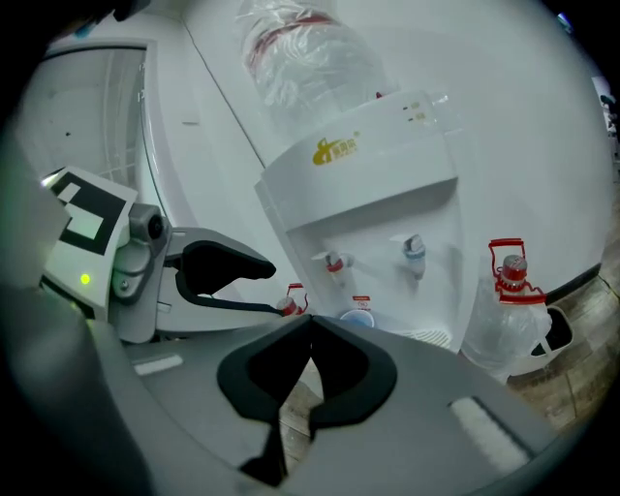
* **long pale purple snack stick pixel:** Not in this picture
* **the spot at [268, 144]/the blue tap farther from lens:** The spot at [268, 144]
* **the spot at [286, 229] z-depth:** 23 cm
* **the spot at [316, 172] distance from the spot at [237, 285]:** 59 cm
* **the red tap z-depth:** 20 cm
